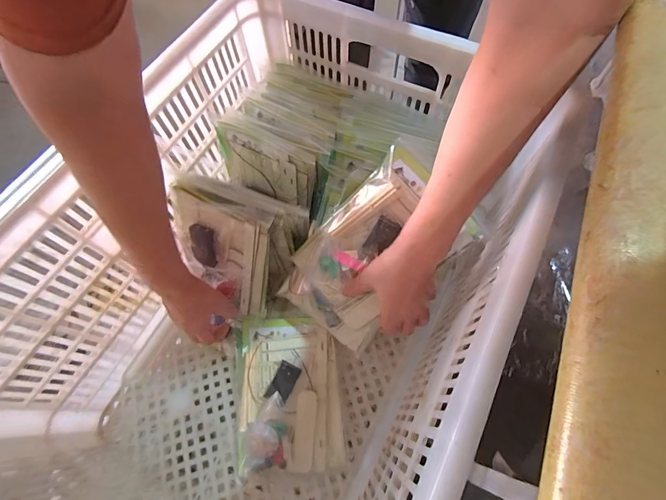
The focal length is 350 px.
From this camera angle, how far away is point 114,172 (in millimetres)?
294

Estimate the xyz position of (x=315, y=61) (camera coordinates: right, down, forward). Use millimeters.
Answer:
(-24, -257, 480)

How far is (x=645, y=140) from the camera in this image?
0.190 metres

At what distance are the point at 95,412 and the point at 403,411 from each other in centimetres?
43.9

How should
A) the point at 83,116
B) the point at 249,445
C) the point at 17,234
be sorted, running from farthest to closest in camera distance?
the point at 249,445, the point at 17,234, the point at 83,116

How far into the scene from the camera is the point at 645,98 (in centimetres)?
20.4

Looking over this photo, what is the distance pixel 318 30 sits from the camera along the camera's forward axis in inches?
17.19

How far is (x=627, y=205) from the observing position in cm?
17.5

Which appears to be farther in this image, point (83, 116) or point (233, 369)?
point (233, 369)

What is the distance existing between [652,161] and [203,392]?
56.6 centimetres

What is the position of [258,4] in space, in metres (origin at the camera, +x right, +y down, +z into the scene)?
(-0.092, -0.302, 0.434)

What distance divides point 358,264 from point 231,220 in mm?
162

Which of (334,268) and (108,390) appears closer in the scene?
(334,268)

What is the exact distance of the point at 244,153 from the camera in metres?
0.487

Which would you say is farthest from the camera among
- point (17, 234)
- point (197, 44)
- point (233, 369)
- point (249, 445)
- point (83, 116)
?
point (233, 369)

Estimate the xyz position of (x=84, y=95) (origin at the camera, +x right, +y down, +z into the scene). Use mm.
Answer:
(-179, -112, 254)

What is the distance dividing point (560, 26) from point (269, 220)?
305 millimetres

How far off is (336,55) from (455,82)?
15.5cm

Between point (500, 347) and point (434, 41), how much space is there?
0.328m

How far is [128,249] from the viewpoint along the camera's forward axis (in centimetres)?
34.5

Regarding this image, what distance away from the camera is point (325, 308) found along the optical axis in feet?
1.618

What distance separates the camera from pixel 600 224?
0.174m

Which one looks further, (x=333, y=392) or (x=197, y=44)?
(x=333, y=392)
